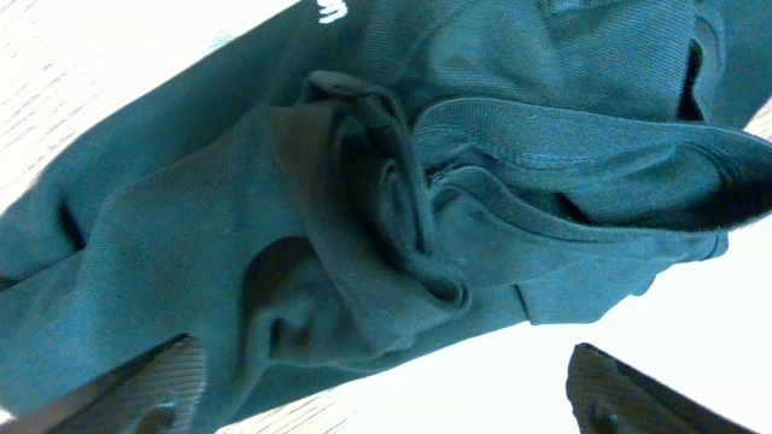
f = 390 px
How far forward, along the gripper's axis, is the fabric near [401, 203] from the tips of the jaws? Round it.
4cm
